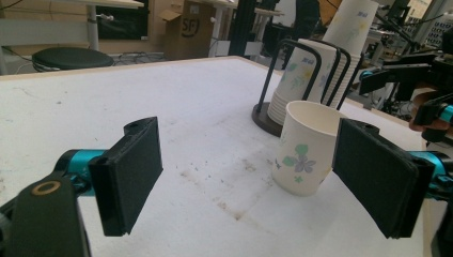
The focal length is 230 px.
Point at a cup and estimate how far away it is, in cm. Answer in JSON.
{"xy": [302, 163], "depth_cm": 22.3}
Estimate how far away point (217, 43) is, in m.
2.396
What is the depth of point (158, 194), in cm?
20.8
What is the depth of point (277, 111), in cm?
35.0
